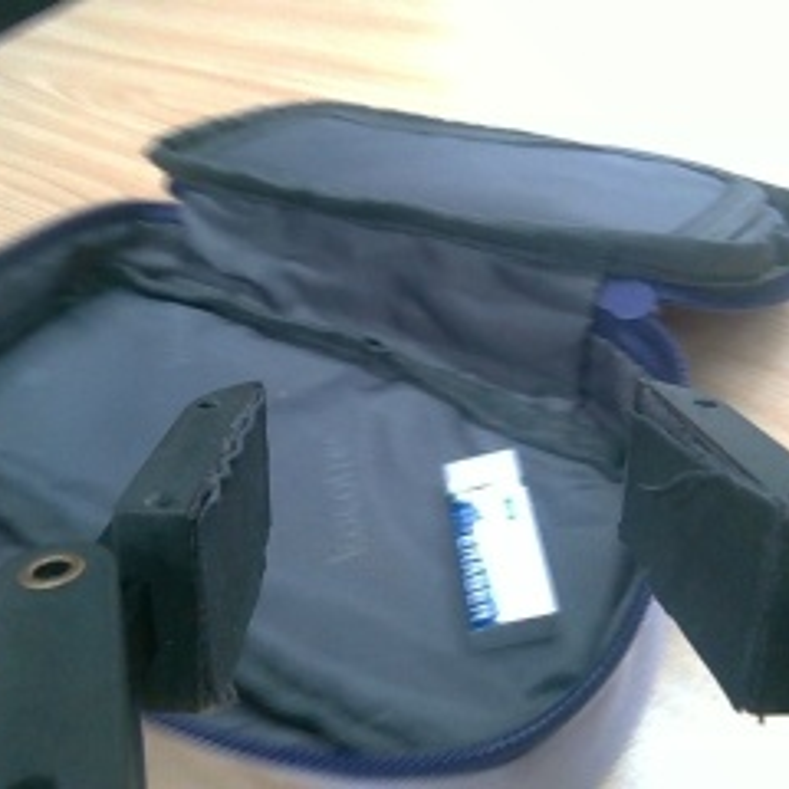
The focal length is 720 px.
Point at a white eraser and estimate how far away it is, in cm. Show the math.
Location: (498, 547)
Endpoints: (459, 547), (536, 530)
Size in the image = √((536 - 459)² + (547 - 530)²) = 79 px
Actual size ≈ 1.7 cm
Depth = focal length × actual size / size in the image = 720 × 1.7 / 79 = 15.5 cm
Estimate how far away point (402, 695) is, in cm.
14.5
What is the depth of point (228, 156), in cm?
25.8
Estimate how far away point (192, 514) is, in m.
0.070
